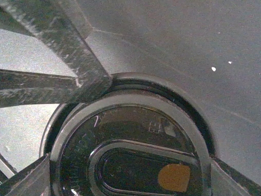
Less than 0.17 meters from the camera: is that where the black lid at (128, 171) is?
Yes.

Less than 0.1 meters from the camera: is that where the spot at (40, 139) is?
No.

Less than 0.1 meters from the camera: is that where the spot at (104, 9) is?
No.

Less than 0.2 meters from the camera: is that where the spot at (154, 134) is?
Yes.

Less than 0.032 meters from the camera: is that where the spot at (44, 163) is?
No.

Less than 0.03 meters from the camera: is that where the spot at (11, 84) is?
No.

